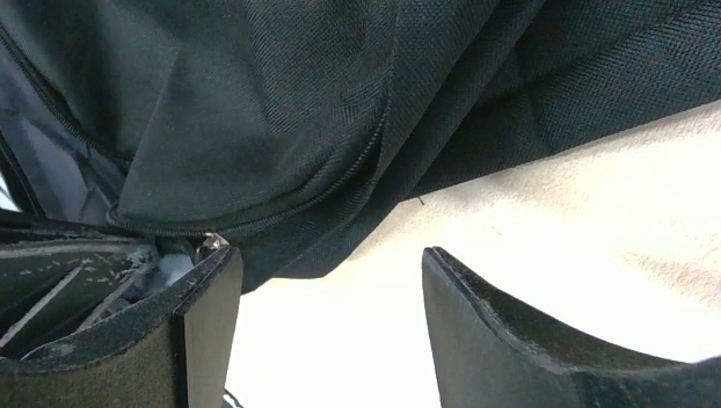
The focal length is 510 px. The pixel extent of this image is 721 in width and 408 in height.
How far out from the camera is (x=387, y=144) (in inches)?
5.73

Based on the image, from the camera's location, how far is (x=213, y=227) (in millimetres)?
189

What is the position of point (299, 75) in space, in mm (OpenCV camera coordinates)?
(-20, -41, 162)

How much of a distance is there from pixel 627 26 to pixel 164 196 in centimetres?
17.2

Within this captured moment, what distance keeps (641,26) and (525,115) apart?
4.0 centimetres

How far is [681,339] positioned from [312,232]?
12.1 cm

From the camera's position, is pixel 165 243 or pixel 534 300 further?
pixel 165 243

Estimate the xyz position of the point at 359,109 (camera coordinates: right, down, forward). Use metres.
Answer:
(0.000, -0.028, 0.151)

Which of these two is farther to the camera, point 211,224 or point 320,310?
point 320,310

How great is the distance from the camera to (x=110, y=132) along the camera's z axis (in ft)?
0.907

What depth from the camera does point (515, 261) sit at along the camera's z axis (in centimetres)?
18.4

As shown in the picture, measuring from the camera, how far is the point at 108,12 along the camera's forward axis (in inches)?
9.90

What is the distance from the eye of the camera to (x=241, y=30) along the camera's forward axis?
0.560 ft

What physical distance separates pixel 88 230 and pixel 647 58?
7.82 inches

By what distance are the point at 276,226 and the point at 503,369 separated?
0.118 meters

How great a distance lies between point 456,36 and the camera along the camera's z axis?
12.5cm

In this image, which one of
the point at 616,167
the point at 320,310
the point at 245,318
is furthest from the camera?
the point at 245,318

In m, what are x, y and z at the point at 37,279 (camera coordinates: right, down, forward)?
(-0.115, 0.027, 0.172)

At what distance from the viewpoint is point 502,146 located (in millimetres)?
170

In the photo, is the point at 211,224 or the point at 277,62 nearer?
the point at 277,62

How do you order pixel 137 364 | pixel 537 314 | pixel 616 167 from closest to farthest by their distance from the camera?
pixel 137 364 < pixel 537 314 < pixel 616 167

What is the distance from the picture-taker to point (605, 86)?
0.144 metres

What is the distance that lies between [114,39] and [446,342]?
23.4 centimetres
